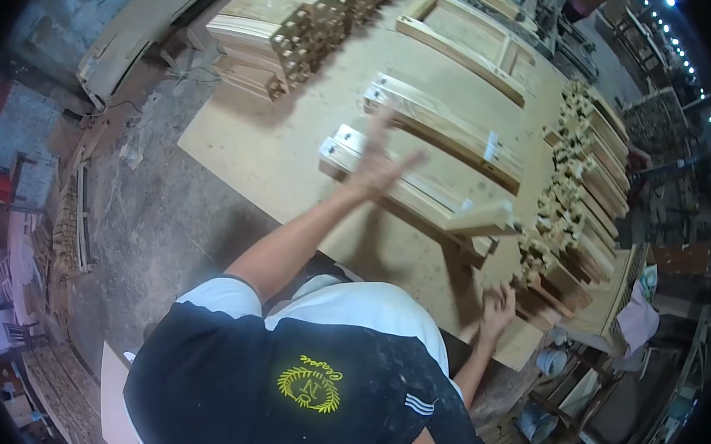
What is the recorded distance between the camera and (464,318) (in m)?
0.573

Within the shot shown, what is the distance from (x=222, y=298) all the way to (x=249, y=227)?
1.224 metres

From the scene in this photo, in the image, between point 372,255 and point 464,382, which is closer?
point 464,382

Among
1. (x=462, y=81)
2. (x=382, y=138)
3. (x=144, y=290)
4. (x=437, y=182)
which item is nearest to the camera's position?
(x=382, y=138)

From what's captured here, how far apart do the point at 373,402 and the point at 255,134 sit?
632 mm

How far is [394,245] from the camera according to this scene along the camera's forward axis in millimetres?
590

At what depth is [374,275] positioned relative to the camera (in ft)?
1.933

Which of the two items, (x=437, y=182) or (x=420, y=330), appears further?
(x=437, y=182)

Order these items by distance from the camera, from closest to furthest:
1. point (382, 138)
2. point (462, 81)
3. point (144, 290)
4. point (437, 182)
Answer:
point (382, 138) < point (437, 182) < point (462, 81) < point (144, 290)

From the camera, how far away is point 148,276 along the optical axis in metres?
1.338

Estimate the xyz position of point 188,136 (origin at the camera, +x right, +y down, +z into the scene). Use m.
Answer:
(-0.475, -0.248, 0.590)

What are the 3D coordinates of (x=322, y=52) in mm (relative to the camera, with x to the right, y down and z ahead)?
(-90, -475, 596)

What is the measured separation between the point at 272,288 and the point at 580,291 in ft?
2.334

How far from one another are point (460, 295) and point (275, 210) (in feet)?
1.613

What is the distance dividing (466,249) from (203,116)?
796mm

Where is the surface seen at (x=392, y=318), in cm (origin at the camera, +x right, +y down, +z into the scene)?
(4.7, 12.3, 30.9)

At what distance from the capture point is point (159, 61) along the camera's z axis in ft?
4.503

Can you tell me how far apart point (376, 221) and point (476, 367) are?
397mm

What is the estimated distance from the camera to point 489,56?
64.5cm

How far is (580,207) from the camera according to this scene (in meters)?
0.440

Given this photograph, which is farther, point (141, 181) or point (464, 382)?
point (141, 181)

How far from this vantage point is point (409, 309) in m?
0.361

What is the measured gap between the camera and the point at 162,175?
136.0 centimetres
